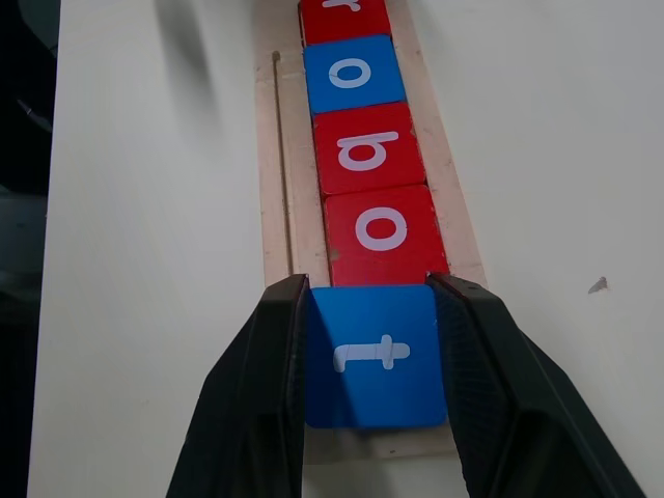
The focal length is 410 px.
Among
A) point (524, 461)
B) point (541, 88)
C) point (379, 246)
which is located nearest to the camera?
point (524, 461)

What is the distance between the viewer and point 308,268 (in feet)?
0.374

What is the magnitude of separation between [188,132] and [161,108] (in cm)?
1.8

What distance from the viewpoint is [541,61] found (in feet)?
0.464

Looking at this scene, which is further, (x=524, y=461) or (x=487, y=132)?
(x=487, y=132)

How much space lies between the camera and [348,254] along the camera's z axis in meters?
0.110

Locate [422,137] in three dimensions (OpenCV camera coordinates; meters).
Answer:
(0.030, -0.035, 0.127)

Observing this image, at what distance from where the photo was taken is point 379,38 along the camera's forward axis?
0.449ft

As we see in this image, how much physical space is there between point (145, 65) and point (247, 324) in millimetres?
136

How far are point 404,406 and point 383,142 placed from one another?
0.240ft

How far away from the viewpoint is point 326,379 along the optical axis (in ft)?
0.293

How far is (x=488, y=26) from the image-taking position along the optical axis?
0.490 ft

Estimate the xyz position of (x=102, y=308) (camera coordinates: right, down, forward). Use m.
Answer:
(-0.070, 0.019, 0.128)

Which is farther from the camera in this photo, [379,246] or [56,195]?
[56,195]

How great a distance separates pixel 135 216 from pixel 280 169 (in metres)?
0.053

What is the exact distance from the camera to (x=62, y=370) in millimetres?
123

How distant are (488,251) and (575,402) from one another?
6.2 centimetres

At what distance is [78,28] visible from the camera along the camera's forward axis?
0.580 ft

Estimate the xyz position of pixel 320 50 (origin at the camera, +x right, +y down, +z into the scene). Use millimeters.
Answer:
(-2, -67, 137)

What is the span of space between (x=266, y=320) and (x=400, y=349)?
0.107 ft

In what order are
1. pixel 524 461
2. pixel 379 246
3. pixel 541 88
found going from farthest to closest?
pixel 541 88 → pixel 379 246 → pixel 524 461

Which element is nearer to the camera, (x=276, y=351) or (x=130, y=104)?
(x=276, y=351)

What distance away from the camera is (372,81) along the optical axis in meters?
0.130
